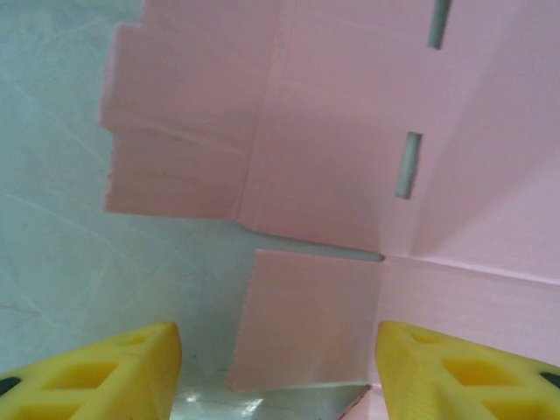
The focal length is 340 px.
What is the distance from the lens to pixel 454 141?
106mm

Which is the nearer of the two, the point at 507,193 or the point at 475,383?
the point at 475,383

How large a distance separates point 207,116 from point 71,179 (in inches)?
1.62

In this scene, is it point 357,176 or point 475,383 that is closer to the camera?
point 475,383

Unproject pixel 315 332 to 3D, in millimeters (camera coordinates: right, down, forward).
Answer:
(12, 36, 102)

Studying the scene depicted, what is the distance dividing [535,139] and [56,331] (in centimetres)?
15.5

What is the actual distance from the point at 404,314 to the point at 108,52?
0.375 feet

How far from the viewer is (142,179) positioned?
0.10 m

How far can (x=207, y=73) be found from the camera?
9.6 centimetres

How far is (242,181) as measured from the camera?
3.88 inches

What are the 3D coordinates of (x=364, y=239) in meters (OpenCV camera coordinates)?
(0.027, 0.008, 0.103)

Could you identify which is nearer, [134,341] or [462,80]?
[134,341]

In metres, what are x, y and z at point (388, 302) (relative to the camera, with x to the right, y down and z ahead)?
(0.035, 0.028, 0.105)

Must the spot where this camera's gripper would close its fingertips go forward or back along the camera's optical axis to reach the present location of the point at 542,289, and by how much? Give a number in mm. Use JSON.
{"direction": "forward", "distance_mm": 18}

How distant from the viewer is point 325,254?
102mm

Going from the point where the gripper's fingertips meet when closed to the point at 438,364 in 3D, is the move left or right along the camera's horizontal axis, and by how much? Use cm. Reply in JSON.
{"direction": "right", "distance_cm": 3.1}

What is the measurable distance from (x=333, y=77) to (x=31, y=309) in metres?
0.11

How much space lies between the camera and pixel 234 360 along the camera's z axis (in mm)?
100

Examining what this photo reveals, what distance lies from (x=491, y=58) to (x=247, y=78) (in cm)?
7.7

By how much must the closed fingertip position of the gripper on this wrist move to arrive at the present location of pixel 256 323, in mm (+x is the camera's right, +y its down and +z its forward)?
(-6, -2, 8)

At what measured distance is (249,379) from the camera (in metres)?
0.10

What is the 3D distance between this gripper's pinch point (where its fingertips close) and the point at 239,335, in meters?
0.01

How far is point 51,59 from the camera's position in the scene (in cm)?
9.2

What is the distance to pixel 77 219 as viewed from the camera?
9.4 cm

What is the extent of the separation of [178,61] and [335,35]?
0.151ft
